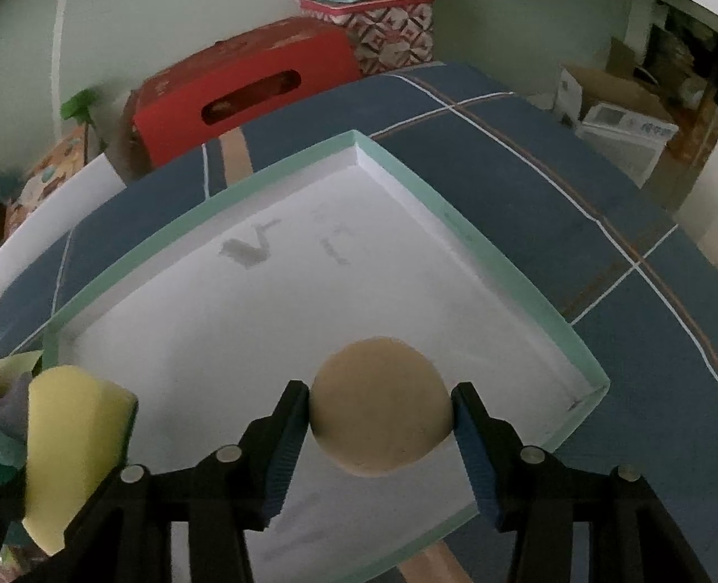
[request] Distance to the surface at <341, 254> exceeds distance to the surface at <214, 474> by how much? [centimeters]
[reply] 14.0 cm
[request] Where along the depth axis is the surface at <298, 503>, counting from the camera? [centimeters]
[reply] 13.8 cm
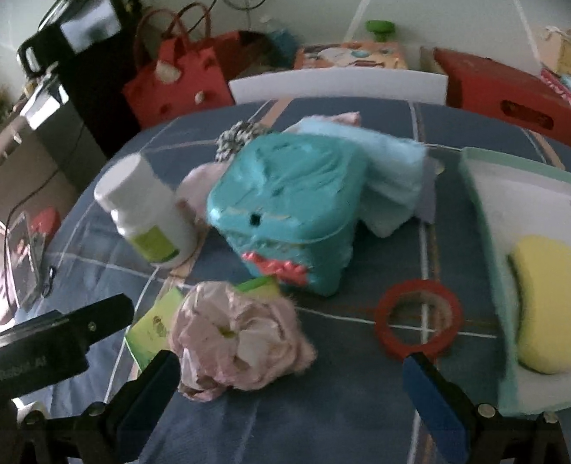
[request] Where along the depth axis is the surface at <250, 240>, counting from the camera? [centimeters]
[reply] 14.4 cm
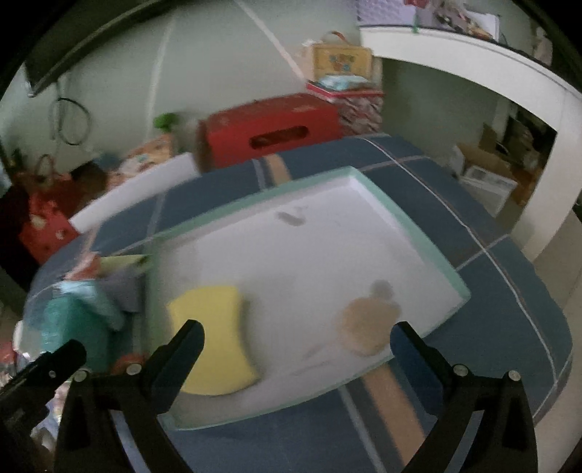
[request] Where along the depth axis is the surface at <370, 173>, counting from the camera? [centimeters]
[reply] 32.8 cm
